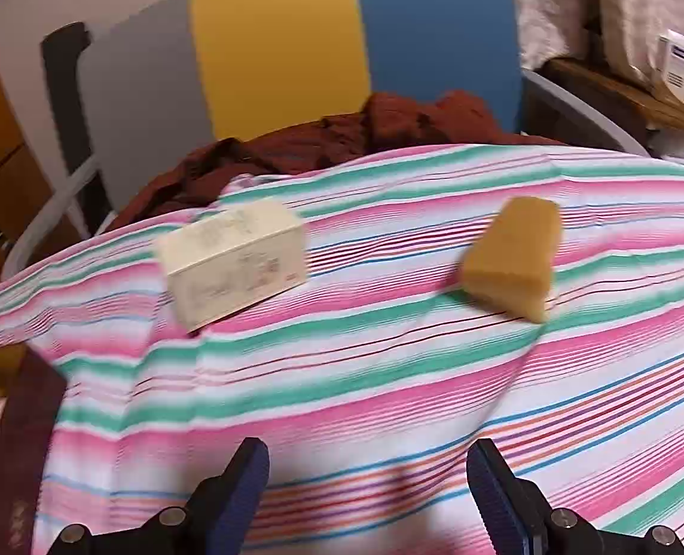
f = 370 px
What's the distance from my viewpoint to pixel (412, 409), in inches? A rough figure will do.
7 inches
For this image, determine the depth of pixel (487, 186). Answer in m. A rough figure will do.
0.33 meters
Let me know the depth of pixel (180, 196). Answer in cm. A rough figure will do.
58 centimeters
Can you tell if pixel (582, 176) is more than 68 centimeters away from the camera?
no
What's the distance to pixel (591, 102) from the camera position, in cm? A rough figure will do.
71 centimeters
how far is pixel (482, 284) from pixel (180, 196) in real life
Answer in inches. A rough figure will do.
21 inches
